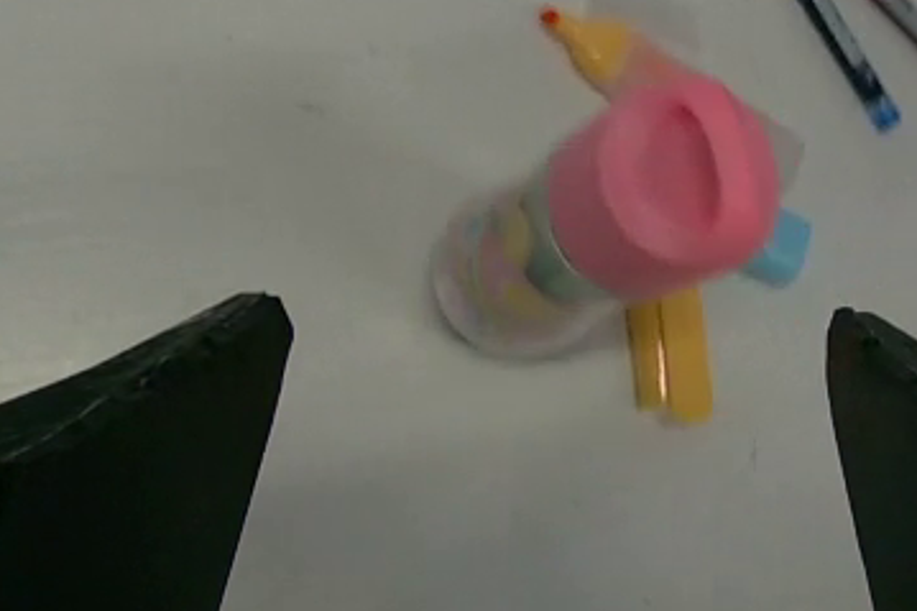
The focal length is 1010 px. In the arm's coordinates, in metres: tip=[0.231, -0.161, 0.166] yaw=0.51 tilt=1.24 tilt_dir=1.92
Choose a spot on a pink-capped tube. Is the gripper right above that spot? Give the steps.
Pink-capped tube: at (642, 203)
Where the gripper would land: (330, 428)
Gap right in the picture ≈ 0.029 m
Gap up in the picture ≈ 0.032 m
Picture right, in the arm's axes = (cos(yaw), sin(yaw)) = (cos(0.51), sin(0.51)) = (0.873, 0.488)
Picture up, in the arm's axes = (-sin(yaw), cos(yaw)) = (-0.488, 0.873)
Move = gap right * picture right + gap up * picture up = 0.029 * (0.873, 0.488) + 0.032 * (-0.488, 0.873) = (0.010, 0.042) m
Target = tip + move = (0.231, -0.161) + (0.010, 0.042) = (0.241, -0.119) m
Distance to move = sqrt(0.010^2 + 0.042^2) = 0.043 m
Lined up (within 0.02 m)? 0.043 >= 0.02, so no
